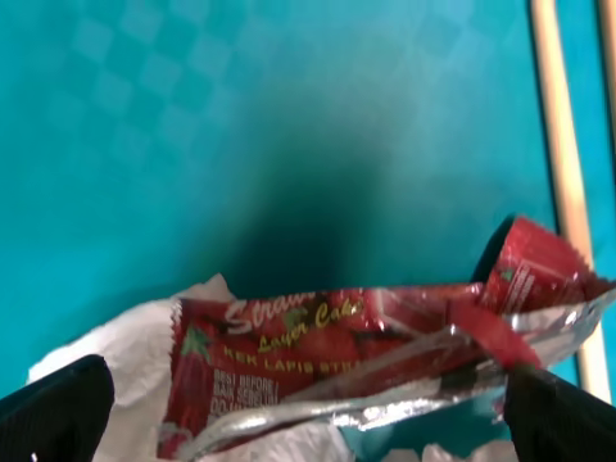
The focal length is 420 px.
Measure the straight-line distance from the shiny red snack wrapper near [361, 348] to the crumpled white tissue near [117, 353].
8.0 cm
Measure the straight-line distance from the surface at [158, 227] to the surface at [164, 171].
2.0 cm
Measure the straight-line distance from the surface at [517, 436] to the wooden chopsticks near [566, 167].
8.3 cm
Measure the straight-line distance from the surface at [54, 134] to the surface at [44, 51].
2.7 cm
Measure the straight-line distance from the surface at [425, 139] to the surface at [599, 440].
9.3 cm
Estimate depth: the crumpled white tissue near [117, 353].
13.8 cm
